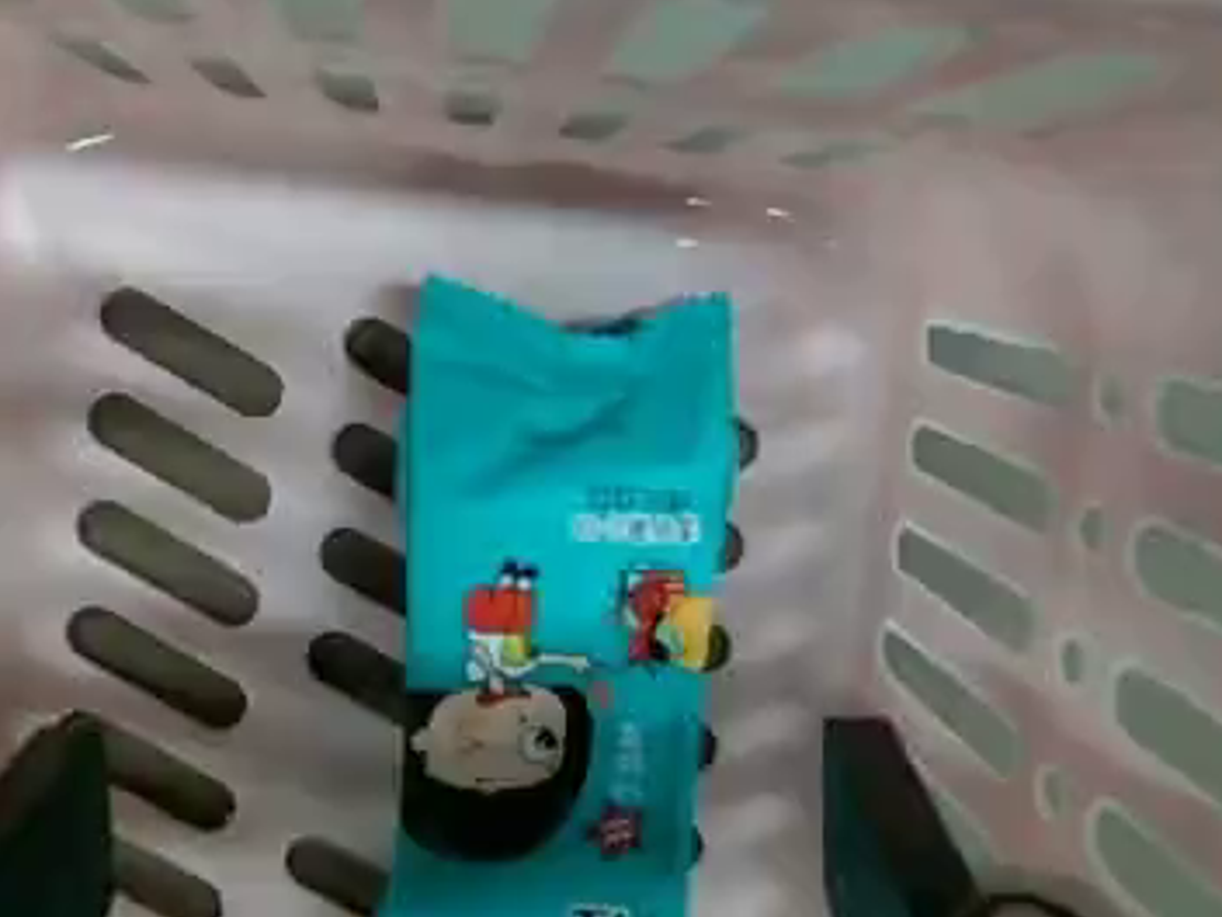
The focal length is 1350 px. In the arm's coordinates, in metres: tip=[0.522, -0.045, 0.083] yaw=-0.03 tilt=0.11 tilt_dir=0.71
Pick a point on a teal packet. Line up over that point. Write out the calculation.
Teal packet: pixel (564, 453)
Spot straight below the gripper: (470, 633)
Offset right in the picture ≈ 0.014 m
Offset up in the picture ≈ 0.025 m
Picture right, in the arm's axes = (cos(yaw), sin(yaw)) = (cos(-0.03), sin(-0.03)) = (1.000, -0.030)
Picture up, in the arm's axes = (-sin(yaw), cos(yaw)) = (0.030, 1.000)
Move = offset right * picture right + offset up * picture up = 0.014 * (1.000, -0.030) + 0.025 * (0.030, 1.000) = (0.015, 0.025) m
Goal = tip + move = (0.522, -0.045) + (0.015, 0.025) = (0.537, -0.020) m
Length of the move = sqrt(0.015^2 + 0.025^2) = 0.029 m
Lined up before moving (within 0.02 m)? 0.029 >= 0.02, so no
